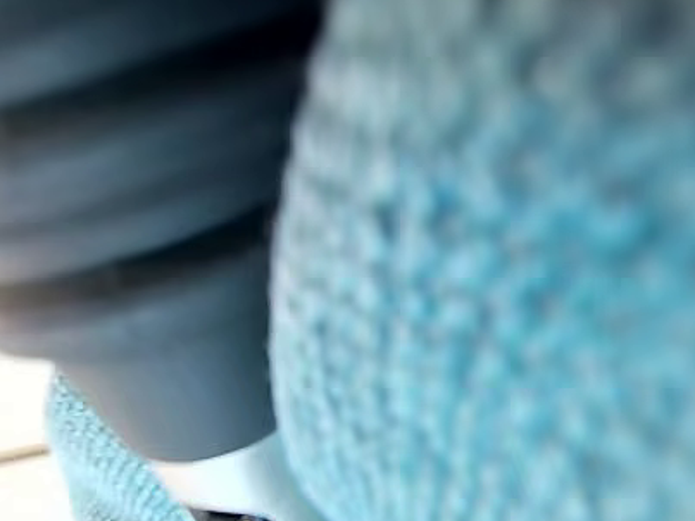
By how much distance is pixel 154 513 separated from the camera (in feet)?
0.324

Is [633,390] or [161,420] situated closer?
[633,390]

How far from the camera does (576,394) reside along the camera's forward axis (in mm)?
48

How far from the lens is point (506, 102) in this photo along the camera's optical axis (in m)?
0.047

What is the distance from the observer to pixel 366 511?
67mm

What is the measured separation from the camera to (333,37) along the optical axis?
2.10 inches

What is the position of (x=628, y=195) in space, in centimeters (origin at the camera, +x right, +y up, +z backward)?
(2.4, 0.6, -4.4)

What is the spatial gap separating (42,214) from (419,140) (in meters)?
0.038

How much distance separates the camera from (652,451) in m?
0.045

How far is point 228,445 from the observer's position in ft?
0.237

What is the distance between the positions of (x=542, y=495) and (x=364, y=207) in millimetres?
34

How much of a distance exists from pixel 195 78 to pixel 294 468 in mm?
50

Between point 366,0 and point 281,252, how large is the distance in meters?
0.027

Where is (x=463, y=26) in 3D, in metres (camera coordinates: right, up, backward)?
(0.011, 0.022, -0.049)

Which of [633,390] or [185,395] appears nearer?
[633,390]

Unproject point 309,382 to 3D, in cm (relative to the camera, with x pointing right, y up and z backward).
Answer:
(-0.4, -1.4, -6.1)

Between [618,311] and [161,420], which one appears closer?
[618,311]

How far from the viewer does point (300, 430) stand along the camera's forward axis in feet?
0.213

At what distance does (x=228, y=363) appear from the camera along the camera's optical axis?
0.210 ft
